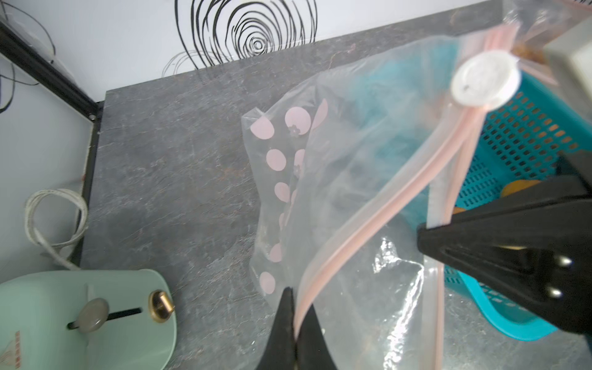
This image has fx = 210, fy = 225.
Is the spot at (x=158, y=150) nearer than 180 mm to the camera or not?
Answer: No.
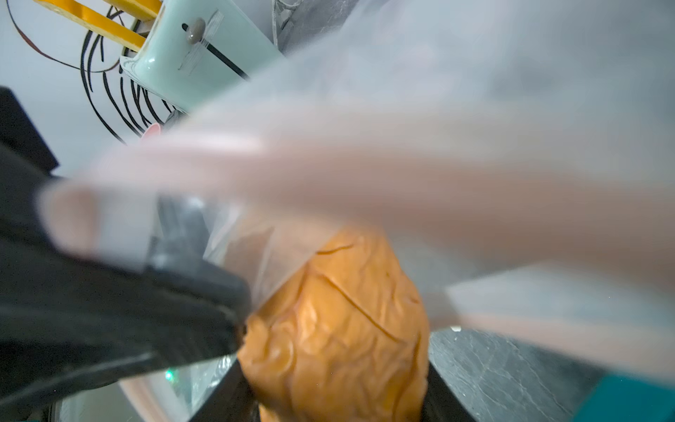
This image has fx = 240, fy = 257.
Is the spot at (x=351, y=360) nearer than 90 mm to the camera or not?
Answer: Yes.
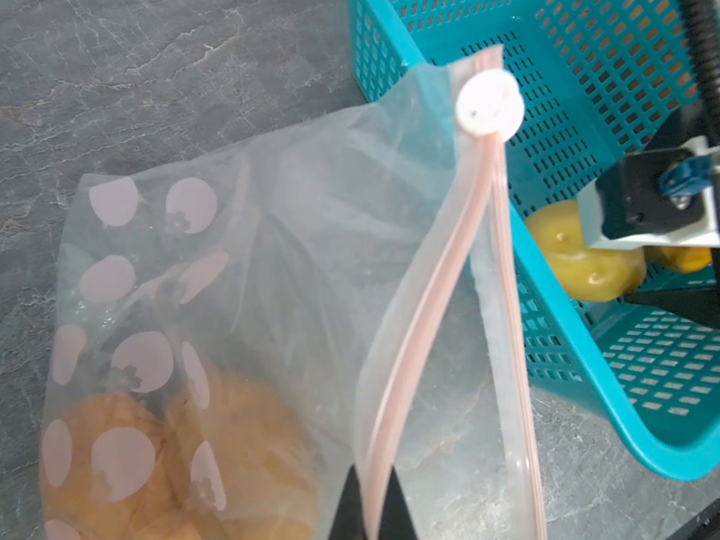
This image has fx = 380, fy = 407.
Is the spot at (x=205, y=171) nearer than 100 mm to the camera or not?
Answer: No.
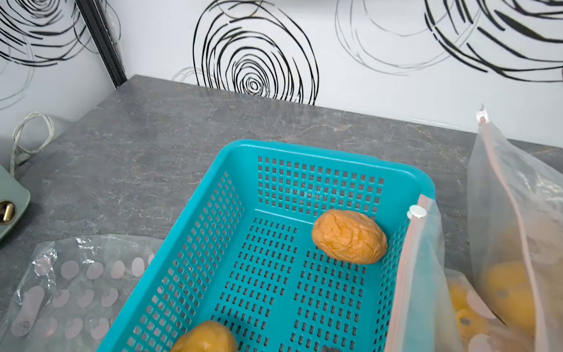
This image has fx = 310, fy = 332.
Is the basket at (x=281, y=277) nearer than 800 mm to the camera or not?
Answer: Yes.
